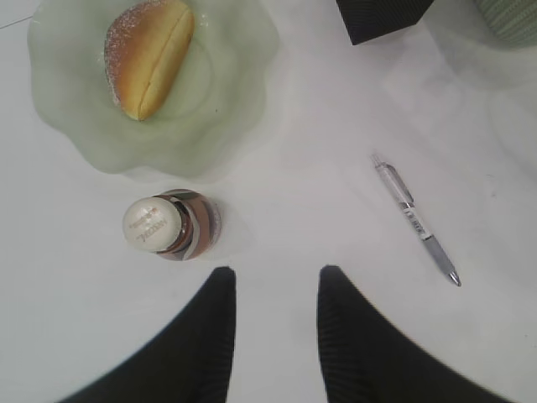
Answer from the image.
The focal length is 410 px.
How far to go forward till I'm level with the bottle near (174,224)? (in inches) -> 5
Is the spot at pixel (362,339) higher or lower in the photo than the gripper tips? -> Lower.
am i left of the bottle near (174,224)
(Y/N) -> N.
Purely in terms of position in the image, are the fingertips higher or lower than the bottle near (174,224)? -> Lower.
